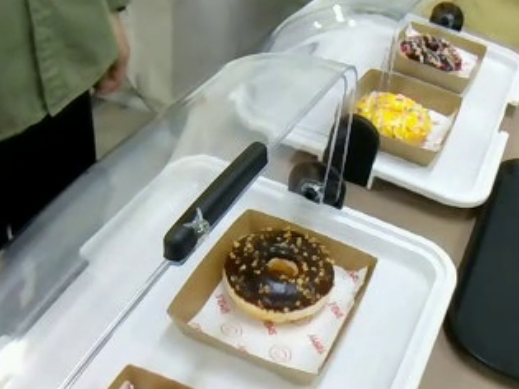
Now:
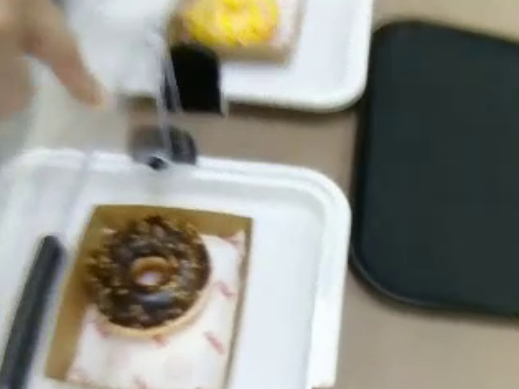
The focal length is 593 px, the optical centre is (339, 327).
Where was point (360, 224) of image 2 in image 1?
[461, 296]
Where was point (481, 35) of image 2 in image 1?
out of view
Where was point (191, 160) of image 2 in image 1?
[338, 204]
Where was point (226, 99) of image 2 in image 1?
[373, 173]
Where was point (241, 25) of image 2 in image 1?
[399, 123]
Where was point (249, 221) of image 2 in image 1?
[374, 261]
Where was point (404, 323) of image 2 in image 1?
[480, 382]
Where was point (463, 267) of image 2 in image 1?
out of view
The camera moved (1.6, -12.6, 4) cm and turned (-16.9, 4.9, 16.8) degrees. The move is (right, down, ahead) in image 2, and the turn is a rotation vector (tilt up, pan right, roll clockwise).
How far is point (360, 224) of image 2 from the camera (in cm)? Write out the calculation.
Same point in image 1: (461, 296)
Lens distortion: small
Without the rotation = (461, 296) rotated by (16.9, -4.9, -16.8) degrees = (374, 87)
Shift in y = 87 - 224 = -137 px
Pixels from centre = 87 - 327 = -240 px
Depth = (focal length · move down - pixels from centre · move ahead) / shift = (593 · (-12.6) - (-240) · 4) / (-137) = (-7471.8 - (-960)) / (-137) = -6511.8 / (-137) = 47.5 cm
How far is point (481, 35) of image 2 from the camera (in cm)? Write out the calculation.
Same point in image 1: out of view, so can't triangulate
Depth ≈ 59.4 cm
